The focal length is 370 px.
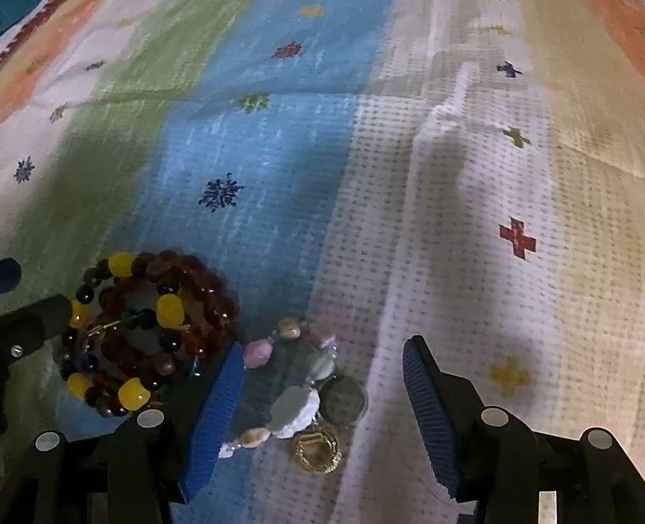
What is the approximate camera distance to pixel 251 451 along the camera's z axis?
12.9 cm

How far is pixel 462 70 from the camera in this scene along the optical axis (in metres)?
0.185

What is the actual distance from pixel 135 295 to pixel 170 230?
0.121ft

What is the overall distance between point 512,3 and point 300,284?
277 mm

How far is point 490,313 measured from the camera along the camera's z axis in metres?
0.134

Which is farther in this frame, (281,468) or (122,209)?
(122,209)

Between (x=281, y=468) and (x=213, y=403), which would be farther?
(x=281, y=468)

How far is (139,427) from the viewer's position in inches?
2.79

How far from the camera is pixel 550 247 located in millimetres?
140

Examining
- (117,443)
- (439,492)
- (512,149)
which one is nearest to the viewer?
(117,443)

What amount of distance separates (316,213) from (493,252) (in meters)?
0.078

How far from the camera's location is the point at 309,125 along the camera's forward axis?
18.2cm

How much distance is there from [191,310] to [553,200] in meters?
0.169

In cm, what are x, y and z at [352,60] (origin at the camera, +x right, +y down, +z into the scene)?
(1.8, -12.1, 19.9)

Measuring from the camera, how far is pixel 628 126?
159 mm

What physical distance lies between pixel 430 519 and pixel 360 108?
0.620 ft

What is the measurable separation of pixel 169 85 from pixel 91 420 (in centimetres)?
21.1

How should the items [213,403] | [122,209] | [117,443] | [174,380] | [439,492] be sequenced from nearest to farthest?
[117,443] < [213,403] < [439,492] < [174,380] < [122,209]

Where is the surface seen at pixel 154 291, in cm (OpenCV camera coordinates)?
(-7.9, 1.4, 16.3)

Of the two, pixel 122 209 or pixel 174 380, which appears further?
pixel 122 209

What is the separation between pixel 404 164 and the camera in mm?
164

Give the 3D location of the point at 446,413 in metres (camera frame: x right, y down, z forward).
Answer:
(0.029, 0.036, 0.079)

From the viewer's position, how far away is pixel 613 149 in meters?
0.154
